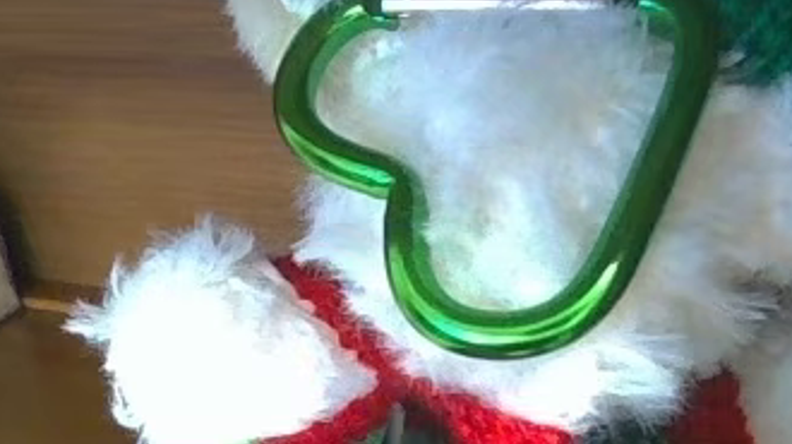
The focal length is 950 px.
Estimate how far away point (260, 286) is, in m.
0.100
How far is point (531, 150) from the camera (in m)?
0.085
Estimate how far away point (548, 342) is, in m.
0.084
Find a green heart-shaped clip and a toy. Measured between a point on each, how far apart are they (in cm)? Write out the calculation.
Green heart-shaped clip: pixel (680, 15), depth ≈ 8.4 cm
Toy: pixel (260, 368), depth ≈ 9.9 cm
Gap across the image ≈ 5.1 cm
Depth gap = 9.9 - 8.4 = 1.5 cm
Total distance = √(gap across the image² + depth gap²) = √(5.1² + 1.5²) = 5.3 cm
